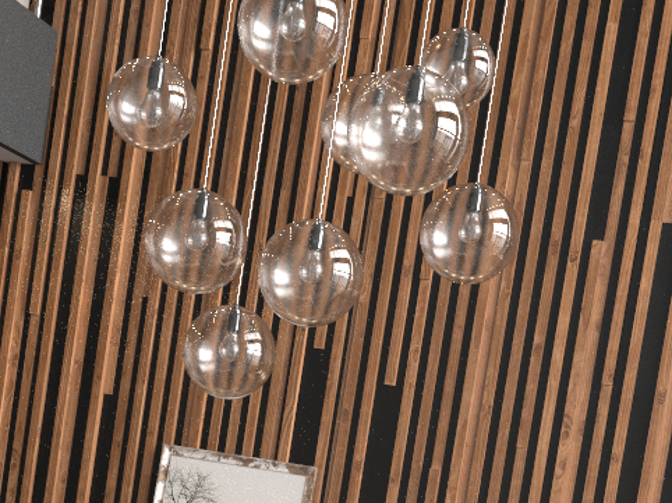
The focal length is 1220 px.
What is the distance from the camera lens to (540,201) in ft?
16.9

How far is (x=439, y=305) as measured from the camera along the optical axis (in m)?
5.19

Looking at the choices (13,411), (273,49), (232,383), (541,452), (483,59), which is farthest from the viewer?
(13,411)

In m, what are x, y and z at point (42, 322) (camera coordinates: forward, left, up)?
(5.73, 1.37, -0.32)

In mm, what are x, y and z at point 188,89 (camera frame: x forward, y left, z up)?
(2632, 302, 320)

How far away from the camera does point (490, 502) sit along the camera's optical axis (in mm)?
4959

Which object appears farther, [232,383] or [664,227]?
[664,227]

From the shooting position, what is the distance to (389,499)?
5.08 m

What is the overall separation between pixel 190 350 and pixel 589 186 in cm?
249

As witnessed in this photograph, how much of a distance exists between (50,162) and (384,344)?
1813 millimetres

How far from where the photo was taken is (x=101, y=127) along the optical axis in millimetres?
5791

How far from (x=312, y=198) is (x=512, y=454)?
1.41m

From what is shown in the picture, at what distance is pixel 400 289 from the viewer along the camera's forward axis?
5.24 m

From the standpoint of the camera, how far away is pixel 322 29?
2521 millimetres

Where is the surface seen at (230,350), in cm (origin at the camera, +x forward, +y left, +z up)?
(305, 26, -24)

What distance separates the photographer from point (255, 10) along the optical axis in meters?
2.52

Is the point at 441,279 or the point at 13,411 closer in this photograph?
the point at 441,279

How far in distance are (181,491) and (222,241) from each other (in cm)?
272

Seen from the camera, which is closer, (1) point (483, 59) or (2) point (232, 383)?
(1) point (483, 59)

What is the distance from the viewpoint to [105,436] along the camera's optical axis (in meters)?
5.52

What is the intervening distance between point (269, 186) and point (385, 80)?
3.12m

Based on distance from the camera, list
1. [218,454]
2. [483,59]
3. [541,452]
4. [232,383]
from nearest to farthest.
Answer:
[483,59]
[232,383]
[541,452]
[218,454]

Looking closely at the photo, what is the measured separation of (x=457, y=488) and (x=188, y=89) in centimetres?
281
